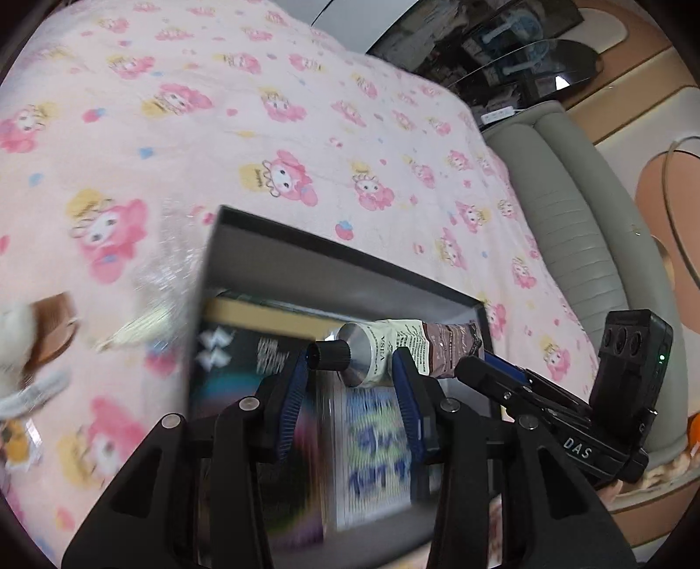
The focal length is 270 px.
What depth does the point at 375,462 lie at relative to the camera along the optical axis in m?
0.206

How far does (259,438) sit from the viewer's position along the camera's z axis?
6.1 centimetres

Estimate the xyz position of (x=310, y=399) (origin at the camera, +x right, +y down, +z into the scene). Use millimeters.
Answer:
(-30, 90, 197)

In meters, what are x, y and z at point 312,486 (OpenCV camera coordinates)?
(-0.028, 0.154, 0.164)

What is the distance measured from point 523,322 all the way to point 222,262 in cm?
54.8

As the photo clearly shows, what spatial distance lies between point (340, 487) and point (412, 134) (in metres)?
0.731

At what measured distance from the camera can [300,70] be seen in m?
0.430

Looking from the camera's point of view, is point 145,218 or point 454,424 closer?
point 454,424

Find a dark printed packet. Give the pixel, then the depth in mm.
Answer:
(245, 363), 176 mm

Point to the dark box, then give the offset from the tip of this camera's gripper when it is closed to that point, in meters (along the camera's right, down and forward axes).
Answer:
[350, 258], offset (0.002, -0.055, 0.072)

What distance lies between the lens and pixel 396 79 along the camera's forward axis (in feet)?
2.406

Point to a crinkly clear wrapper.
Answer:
(171,263)

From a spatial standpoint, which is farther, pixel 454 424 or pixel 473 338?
pixel 473 338

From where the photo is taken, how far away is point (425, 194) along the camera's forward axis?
498 millimetres

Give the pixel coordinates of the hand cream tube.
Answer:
(394, 346)

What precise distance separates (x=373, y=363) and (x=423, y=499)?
0.225m

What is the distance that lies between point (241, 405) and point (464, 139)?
89.5 centimetres

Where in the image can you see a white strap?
(35, 390)

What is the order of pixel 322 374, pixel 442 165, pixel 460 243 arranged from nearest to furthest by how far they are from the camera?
1. pixel 322 374
2. pixel 460 243
3. pixel 442 165

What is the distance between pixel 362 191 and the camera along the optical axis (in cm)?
38.7

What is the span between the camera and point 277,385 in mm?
81

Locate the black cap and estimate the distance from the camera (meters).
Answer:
(328, 355), 0.114 meters

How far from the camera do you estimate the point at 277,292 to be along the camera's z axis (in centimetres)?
23.0
